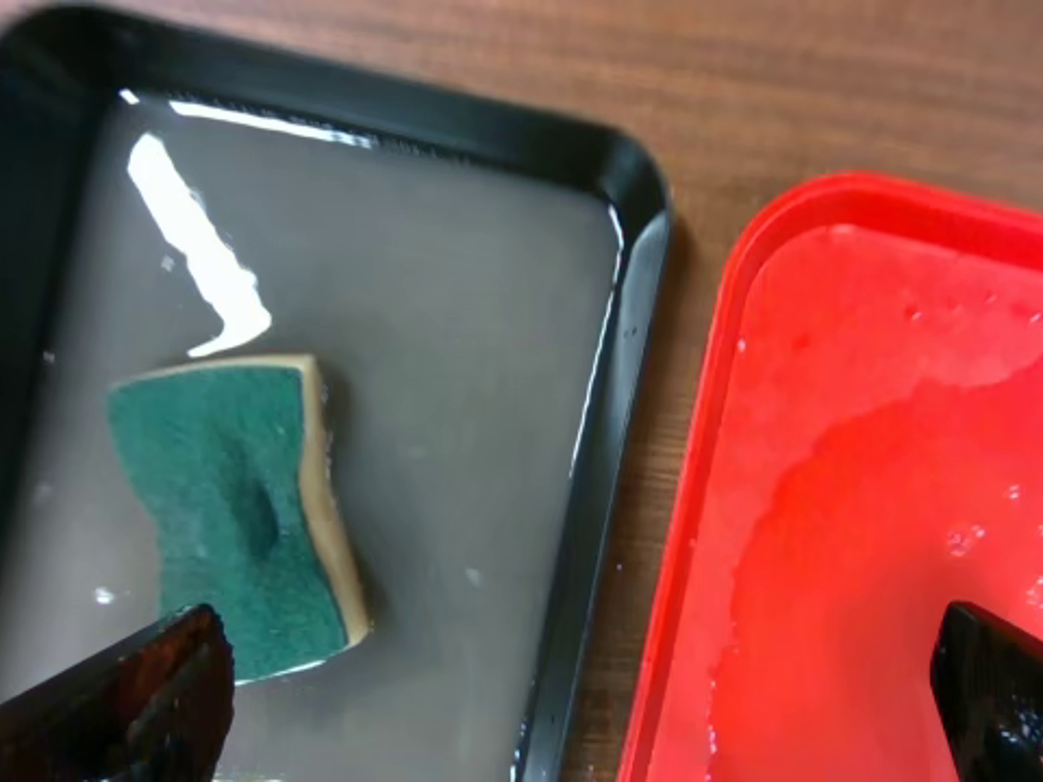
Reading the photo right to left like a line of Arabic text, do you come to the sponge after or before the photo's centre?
After.
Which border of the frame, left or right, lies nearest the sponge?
Left.
